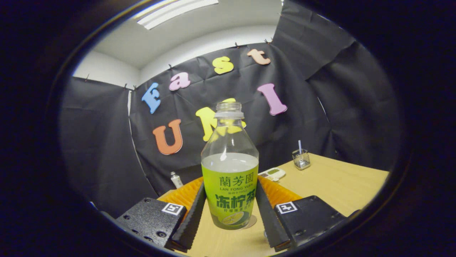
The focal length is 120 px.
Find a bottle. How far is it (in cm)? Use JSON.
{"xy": [230, 152], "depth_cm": 10.4}
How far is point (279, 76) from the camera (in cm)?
83.2
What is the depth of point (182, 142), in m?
0.838
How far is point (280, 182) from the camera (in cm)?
46.1
